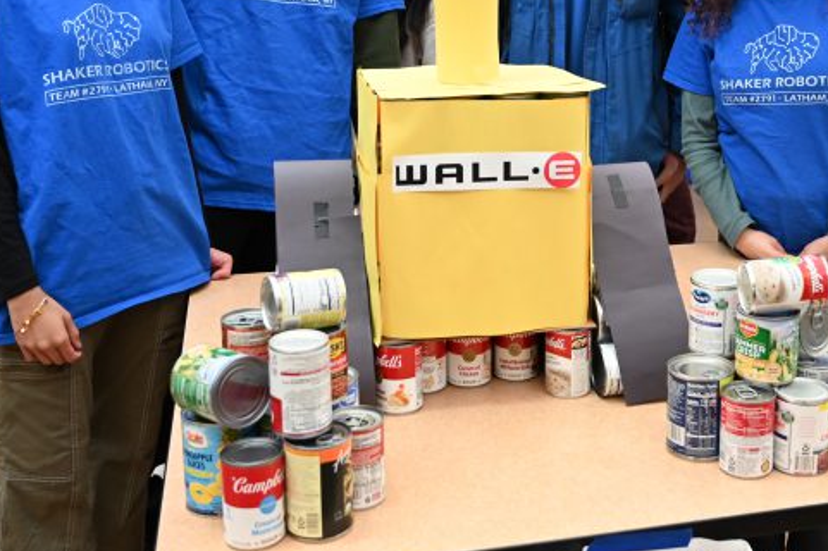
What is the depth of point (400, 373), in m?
1.457
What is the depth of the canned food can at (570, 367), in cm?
151.6
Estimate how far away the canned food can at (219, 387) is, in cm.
119.6
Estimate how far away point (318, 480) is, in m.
1.155
